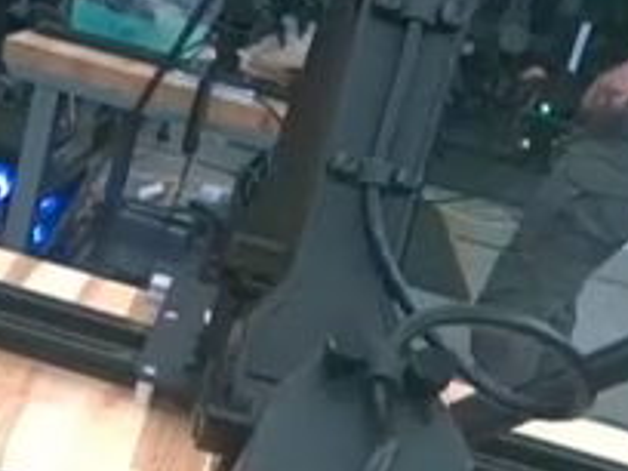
> How far from the camera would you say the spot at (136,297) is (centimeters)?
82.9 cm
> Depth of the spot at (361,407) from the viewer (centimeters)?
27.3 cm
> Farther one, the spot at (392,195) or the spot at (53,87)?
The spot at (53,87)
> Compute the depth of the spot at (361,284) in camera coordinates. In centimeters, please.
30.0 cm
> Calculate the distance from the spot at (53,87) to the spot at (361,284). In centimeters, please.
168.9 cm
> What's the depth to the spot at (487,450) (centimeters)?
72.0 cm
> What distance separates the spot at (260,386) from the camera (centimeters)?
27.5 cm
